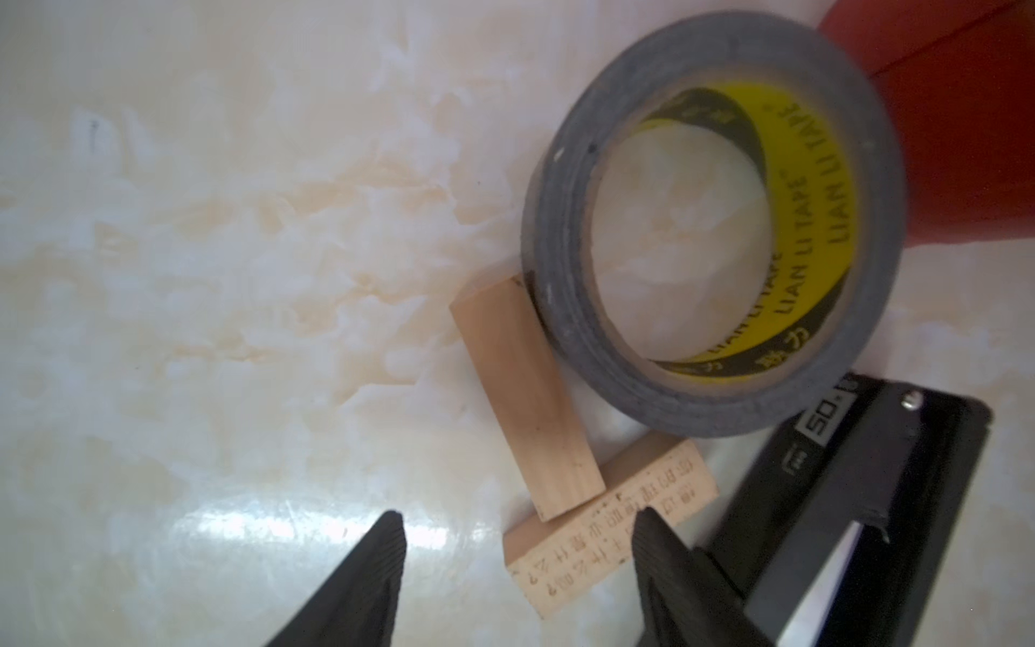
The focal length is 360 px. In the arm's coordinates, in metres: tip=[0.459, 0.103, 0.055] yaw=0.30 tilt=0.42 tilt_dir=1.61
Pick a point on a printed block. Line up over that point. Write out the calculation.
Printed block: at (609, 520)
Where the gripper would land: (503, 466)
Error right in the picture ≈ 0.034 m
Error up in the picture ≈ -0.014 m
Picture right, in the arm's axes = (cos(yaw), sin(yaw)) = (cos(0.30), sin(0.30)) = (0.955, 0.296)
Picture up, in the arm's axes = (-sin(yaw), cos(yaw)) = (-0.296, 0.955)
Move = error right * picture right + error up * picture up = 0.034 * (0.955, 0.296) + (-0.014) * (-0.296, 0.955) = (0.037, -0.003) m
Goal = tip + move = (0.459, 0.103) + (0.037, -0.003) = (0.496, 0.100) m
Distance to move = sqrt(0.037^2 + (-0.003)^2) = 0.037 m
Lined up to begin with (within 0.02 m)? 0.037 >= 0.02, so no
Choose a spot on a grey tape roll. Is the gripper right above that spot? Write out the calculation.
Grey tape roll: at (701, 403)
Where the gripper would land: (503, 466)
Error right in the picture ≈ 0.054 m
Error up in the picture ≈ 0.029 m
Picture right, in the arm's axes = (cos(yaw), sin(yaw)) = (cos(0.30), sin(0.30)) = (0.955, 0.296)
Picture up, in the arm's axes = (-sin(yaw), cos(yaw)) = (-0.296, 0.955)
Move = error right * picture right + error up * picture up = 0.054 * (0.955, 0.296) + 0.029 * (-0.296, 0.955) = (0.043, 0.044) m
Goal = tip + move = (0.459, 0.103) + (0.043, 0.044) = (0.502, 0.147) m
Distance to move = sqrt(0.043^2 + 0.044^2) = 0.062 m
Lined up (within 0.02 m)? 0.062 >= 0.02, so no
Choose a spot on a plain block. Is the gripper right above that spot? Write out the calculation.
Plain block: at (527, 397)
Where the gripper would land: (503, 466)
Error right in the picture ≈ 0.006 m
Error up in the picture ≈ 0.027 m
Picture right, in the arm's axes = (cos(yaw), sin(yaw)) = (cos(0.30), sin(0.30)) = (0.955, 0.296)
Picture up, in the arm's axes = (-sin(yaw), cos(yaw)) = (-0.296, 0.955)
Move = error right * picture right + error up * picture up = 0.006 * (0.955, 0.296) + 0.027 * (-0.296, 0.955) = (-0.002, 0.028) m
Goal = tip + move = (0.459, 0.103) + (-0.002, 0.028) = (0.457, 0.131) m
Distance to move = sqrt((-0.002)^2 + 0.028^2) = 0.028 m
Lined up (within 0.02 m)? 0.028 >= 0.02, so no
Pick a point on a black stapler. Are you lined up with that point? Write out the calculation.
Black stapler: at (867, 504)
Where the gripper would land: (503, 466)
Error right in the picture ≈ 0.120 m
Error up in the picture ≈ -0.007 m
Picture right, in the arm's axes = (cos(yaw), sin(yaw)) = (cos(0.30), sin(0.30)) = (0.955, 0.296)
Picture up, in the arm's axes = (-sin(yaw), cos(yaw)) = (-0.296, 0.955)
Move = error right * picture right + error up * picture up = 0.120 * (0.955, 0.296) + (-0.007) * (-0.296, 0.955) = (0.117, 0.029) m
Goal = tip + move = (0.459, 0.103) + (0.117, 0.029) = (0.576, 0.132) m
Distance to move = sqrt(0.117^2 + 0.029^2) = 0.121 m
Lined up (within 0.02 m)? 0.121 >= 0.02, so no
